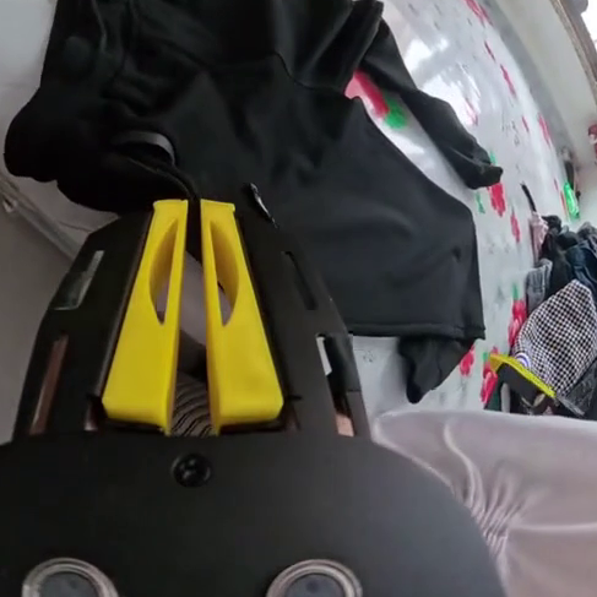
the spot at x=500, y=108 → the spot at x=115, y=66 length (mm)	1136
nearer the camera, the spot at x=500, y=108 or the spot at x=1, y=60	spot at x=1, y=60
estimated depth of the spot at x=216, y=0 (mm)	248
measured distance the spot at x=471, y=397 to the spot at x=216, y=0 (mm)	702
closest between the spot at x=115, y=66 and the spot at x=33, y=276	spot at x=115, y=66
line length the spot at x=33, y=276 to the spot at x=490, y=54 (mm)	1727
